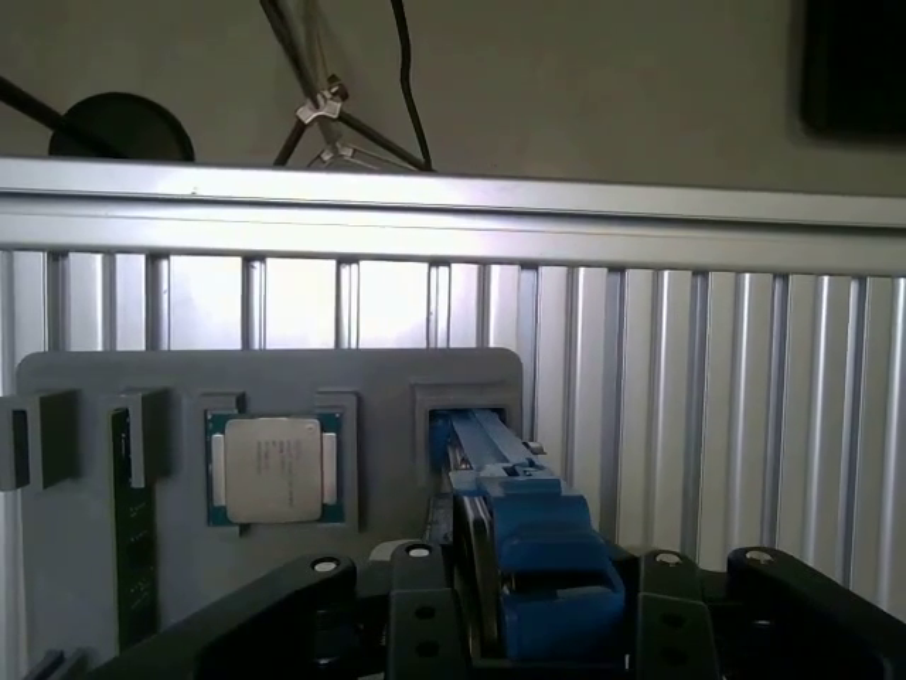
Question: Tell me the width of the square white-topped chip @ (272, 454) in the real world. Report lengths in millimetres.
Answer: I'd estimate 38mm.

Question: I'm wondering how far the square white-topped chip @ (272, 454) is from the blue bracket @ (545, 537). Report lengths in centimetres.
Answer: ~14.0cm

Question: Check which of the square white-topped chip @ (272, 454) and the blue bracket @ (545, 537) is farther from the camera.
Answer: I think the square white-topped chip.

